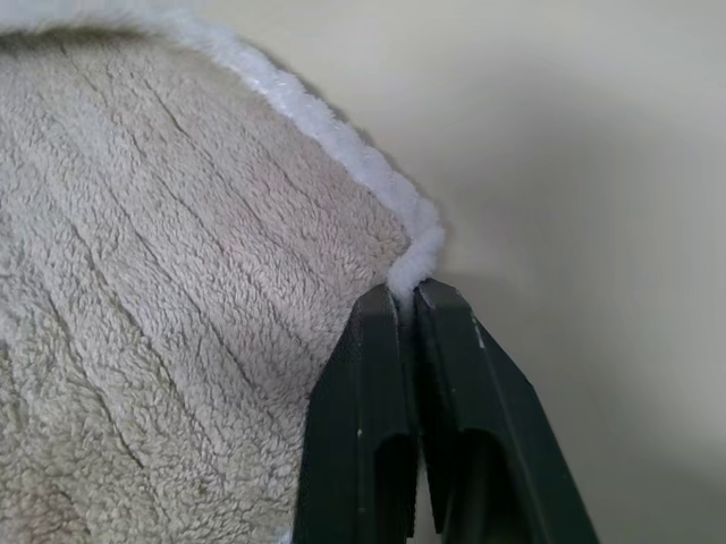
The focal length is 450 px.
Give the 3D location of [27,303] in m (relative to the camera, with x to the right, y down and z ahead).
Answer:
(-0.065, 0.006, 0.087)

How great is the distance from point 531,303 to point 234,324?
0.203 ft

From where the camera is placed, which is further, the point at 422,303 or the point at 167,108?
the point at 167,108

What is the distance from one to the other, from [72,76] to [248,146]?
0.053m

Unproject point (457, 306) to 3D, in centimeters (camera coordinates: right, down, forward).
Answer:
(1.7, 0.6, 7.7)

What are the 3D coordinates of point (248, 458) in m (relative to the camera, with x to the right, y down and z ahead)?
(-0.019, 0.033, 0.078)

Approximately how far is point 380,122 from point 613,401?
0.080 m

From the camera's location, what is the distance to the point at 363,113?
11.1 centimetres

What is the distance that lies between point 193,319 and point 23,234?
42 millimetres

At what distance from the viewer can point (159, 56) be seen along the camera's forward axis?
0.123 meters

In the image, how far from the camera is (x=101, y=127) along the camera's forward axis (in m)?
0.110

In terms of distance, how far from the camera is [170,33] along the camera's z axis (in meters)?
0.125

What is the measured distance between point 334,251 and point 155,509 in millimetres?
59

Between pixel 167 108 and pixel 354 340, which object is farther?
pixel 167 108

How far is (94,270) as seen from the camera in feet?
0.302

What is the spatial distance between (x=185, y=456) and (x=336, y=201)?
0.062 meters

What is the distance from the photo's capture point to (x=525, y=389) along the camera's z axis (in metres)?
0.064

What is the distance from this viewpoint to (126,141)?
0.109 metres

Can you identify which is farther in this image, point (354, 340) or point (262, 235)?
point (262, 235)

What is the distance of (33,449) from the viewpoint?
0.249ft

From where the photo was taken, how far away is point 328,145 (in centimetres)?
11.2
